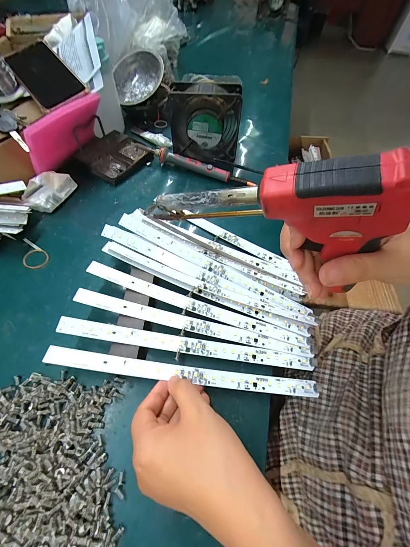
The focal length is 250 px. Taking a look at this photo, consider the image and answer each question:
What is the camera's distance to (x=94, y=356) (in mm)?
259

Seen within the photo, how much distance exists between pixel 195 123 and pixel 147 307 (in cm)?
33.0

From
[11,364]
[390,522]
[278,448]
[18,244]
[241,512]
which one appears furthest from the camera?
[18,244]

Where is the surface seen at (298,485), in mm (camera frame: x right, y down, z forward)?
(114, 256, 299)

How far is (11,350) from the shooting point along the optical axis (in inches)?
11.27

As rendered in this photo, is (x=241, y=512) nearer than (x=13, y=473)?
Yes

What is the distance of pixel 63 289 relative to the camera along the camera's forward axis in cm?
33.1

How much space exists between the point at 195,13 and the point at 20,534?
1647 millimetres

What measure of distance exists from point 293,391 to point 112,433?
0.19m

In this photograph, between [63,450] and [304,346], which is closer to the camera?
[63,450]

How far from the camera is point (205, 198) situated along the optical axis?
0.18 metres

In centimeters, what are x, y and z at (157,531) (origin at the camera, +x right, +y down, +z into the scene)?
(-4.0, 21.9, 21.0)

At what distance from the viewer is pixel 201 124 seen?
1.400 feet

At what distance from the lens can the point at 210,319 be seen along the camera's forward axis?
0.985 feet

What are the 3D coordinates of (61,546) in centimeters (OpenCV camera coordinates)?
(-11.3, 21.5, 19.5)

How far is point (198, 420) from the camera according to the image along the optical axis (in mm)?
197

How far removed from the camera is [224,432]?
0.639ft

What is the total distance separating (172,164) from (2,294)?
346mm

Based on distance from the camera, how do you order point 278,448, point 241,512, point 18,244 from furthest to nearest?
1. point 18,244
2. point 278,448
3. point 241,512

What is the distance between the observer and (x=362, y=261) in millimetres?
177

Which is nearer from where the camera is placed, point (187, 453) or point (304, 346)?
point (187, 453)

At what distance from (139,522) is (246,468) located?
0.12 m

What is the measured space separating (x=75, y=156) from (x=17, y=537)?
503 millimetres
